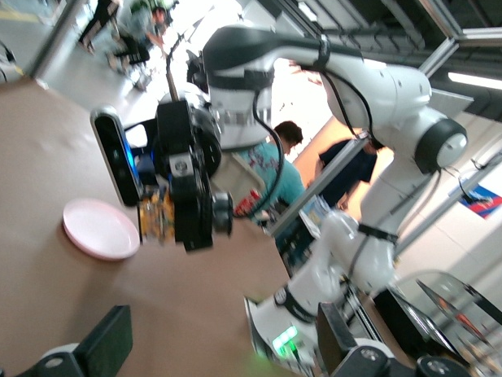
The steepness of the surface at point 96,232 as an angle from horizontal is 1 deg.
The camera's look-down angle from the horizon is 14 deg.
